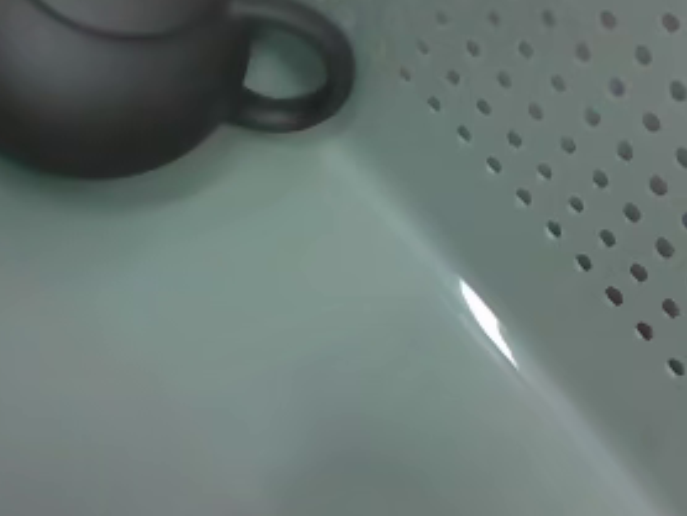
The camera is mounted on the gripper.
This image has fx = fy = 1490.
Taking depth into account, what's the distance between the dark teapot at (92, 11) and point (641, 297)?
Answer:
Best guess: 13.3 centimetres.
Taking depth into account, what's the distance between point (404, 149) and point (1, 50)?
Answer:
Best guess: 10.2 centimetres.
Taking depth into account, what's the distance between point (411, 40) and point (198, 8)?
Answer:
Best guess: 5.0 centimetres.
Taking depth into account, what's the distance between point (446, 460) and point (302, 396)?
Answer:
Best guess: 3.6 centimetres.
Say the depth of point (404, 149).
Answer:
Roughly 36.2 centimetres.
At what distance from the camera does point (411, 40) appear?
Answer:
34.4 centimetres from the camera.
